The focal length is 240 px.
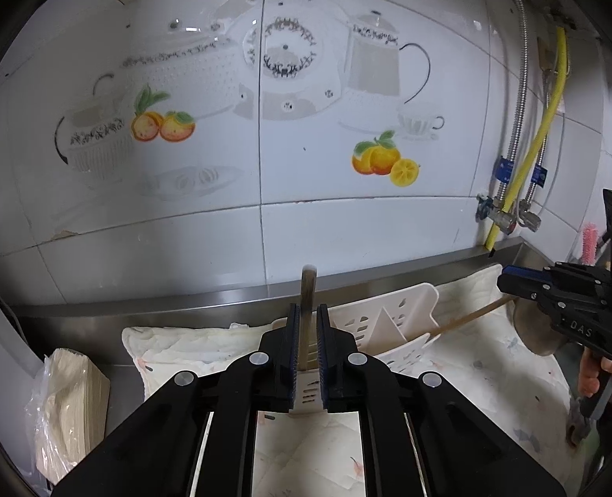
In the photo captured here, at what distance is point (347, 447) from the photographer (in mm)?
220

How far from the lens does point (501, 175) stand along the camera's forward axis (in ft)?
0.962

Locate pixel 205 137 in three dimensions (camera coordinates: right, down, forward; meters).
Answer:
(-0.093, -0.104, 0.195)

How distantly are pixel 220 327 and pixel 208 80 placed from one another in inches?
10.84

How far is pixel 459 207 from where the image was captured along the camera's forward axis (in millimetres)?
338

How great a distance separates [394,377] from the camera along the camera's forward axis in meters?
0.066

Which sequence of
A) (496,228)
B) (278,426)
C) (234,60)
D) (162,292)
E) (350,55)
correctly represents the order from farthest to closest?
(496,228) → (162,292) → (278,426) → (350,55) → (234,60)

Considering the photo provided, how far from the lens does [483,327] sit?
0.370 metres

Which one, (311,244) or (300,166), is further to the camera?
(311,244)

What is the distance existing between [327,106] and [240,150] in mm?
96

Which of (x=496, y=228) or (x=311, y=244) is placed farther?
(x=496, y=228)

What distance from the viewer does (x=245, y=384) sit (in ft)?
0.208

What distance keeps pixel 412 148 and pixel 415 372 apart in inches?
12.55

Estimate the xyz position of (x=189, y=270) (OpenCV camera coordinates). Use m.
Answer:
(-0.140, 0.026, 0.267)

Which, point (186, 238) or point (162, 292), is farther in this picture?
point (162, 292)

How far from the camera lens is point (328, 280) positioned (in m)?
0.323

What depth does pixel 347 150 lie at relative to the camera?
9.53 inches

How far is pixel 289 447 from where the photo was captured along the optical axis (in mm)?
220

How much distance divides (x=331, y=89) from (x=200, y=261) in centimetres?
23.6

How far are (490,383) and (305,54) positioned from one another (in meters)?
0.517

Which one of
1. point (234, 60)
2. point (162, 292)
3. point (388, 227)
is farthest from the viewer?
point (388, 227)

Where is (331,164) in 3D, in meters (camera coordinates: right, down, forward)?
(0.027, -0.089, 0.247)

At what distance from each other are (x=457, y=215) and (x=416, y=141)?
0.167 m
